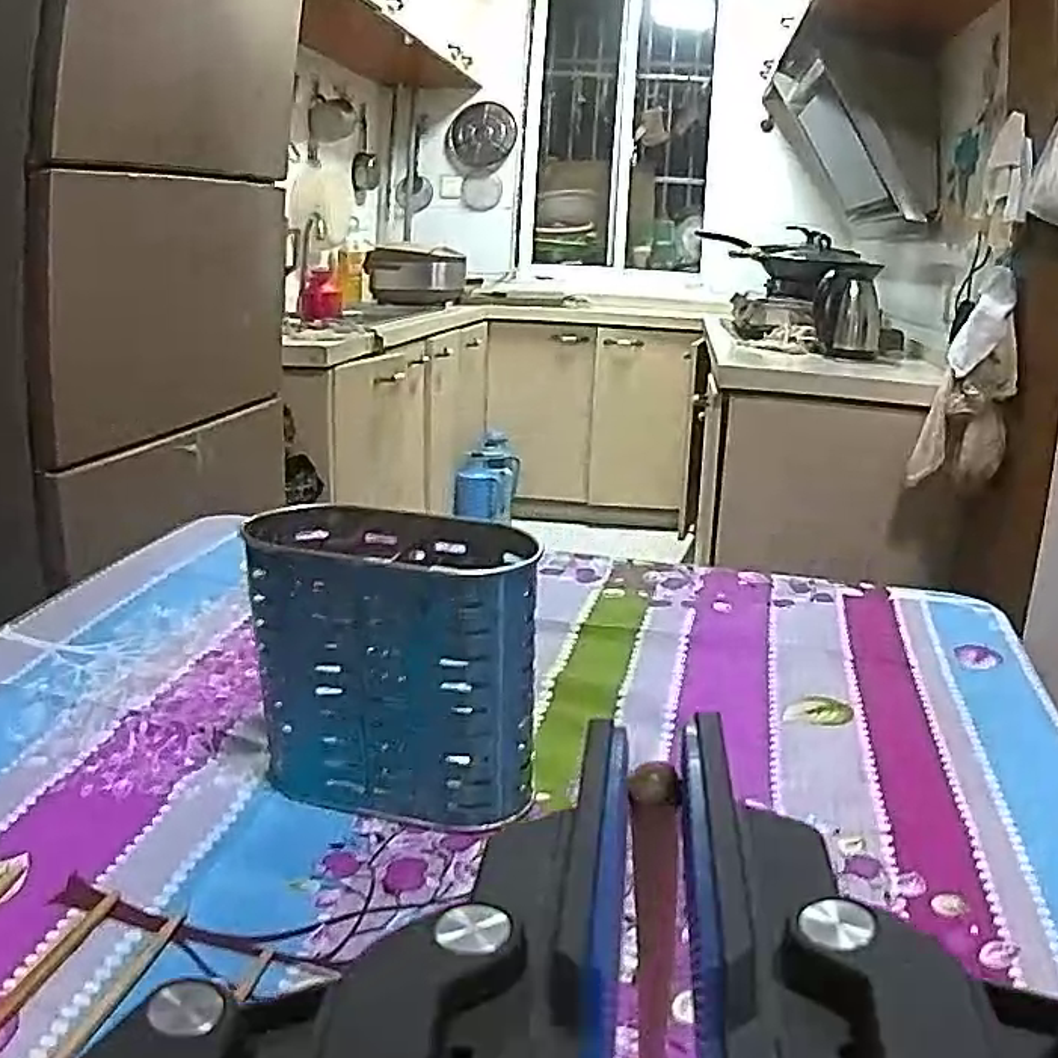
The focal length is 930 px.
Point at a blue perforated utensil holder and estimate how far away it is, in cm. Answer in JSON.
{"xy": [394, 622], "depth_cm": 40.8}
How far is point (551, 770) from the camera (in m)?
0.502
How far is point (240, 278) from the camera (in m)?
1.249
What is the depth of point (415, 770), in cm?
43.3
